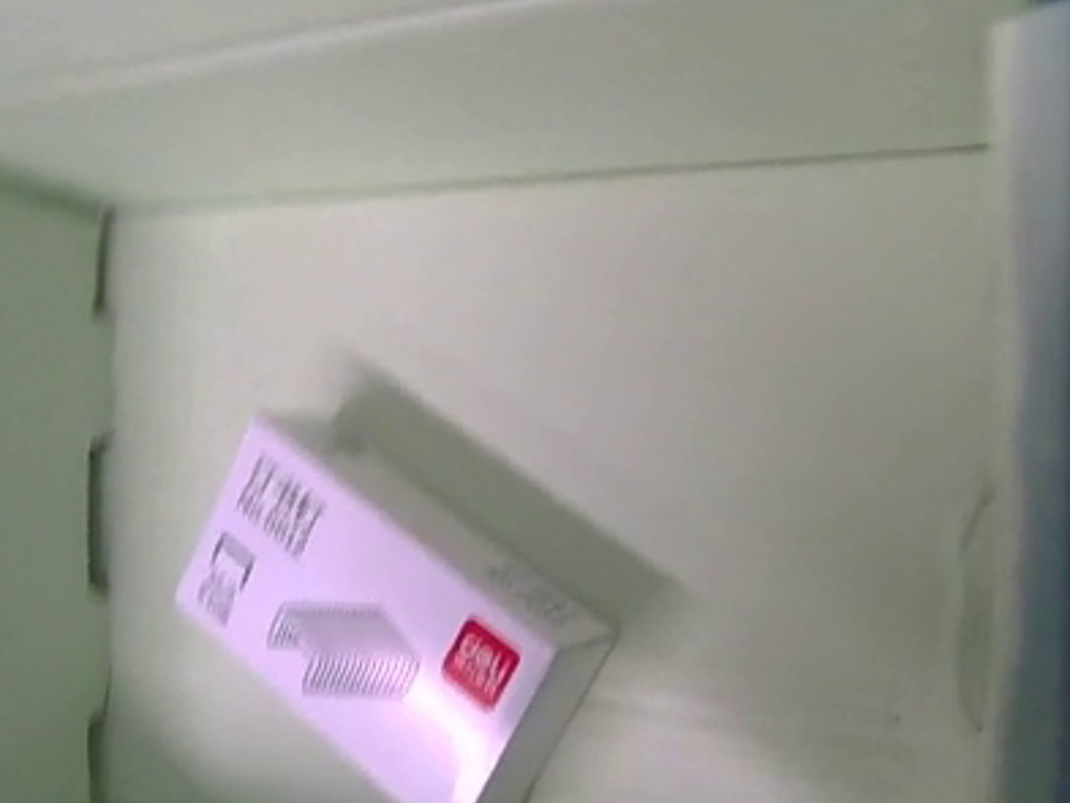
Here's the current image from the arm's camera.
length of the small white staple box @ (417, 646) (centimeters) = 5.5
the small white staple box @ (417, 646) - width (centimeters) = 3.1
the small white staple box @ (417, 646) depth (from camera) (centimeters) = 12.9
